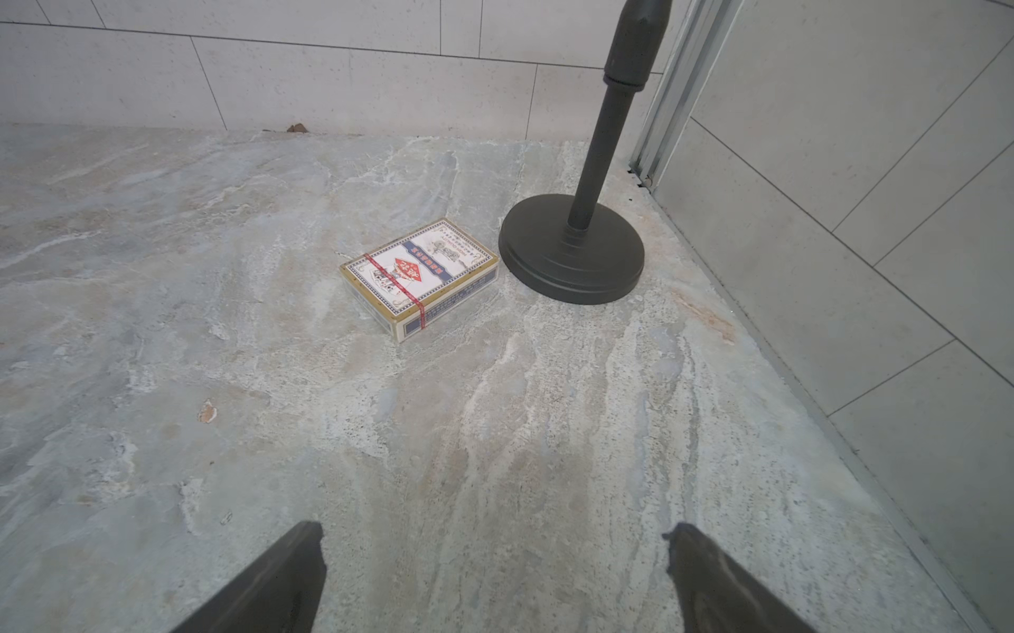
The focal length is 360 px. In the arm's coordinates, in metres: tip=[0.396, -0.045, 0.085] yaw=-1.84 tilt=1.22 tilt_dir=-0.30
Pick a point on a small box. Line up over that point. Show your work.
Small box: at (410, 280)
Spot straight below the gripper: (477, 590)
Error right in the image ≈ -0.051 m
Error up in the image ≈ 0.153 m
Image right, in the arm's axes = (cos(yaw), sin(yaw)) = (cos(-1.84), sin(-1.84)) = (-0.266, -0.964)
Image up, in the arm's axes = (-sin(yaw), cos(yaw)) = (0.964, -0.266)
Move = error right × image right + error up × image up = -0.051 × (-0.266, -0.964) + 0.153 × (0.964, -0.266) = (0.161, 0.008) m
New position = tip + move = (0.396, -0.045) + (0.161, 0.008) = (0.557, -0.037) m
Length of the move = √(0.161² + 0.008²) = 0.161 m
Already lined up (within 0.02 m)? 0.161 ≥ 0.02, so no
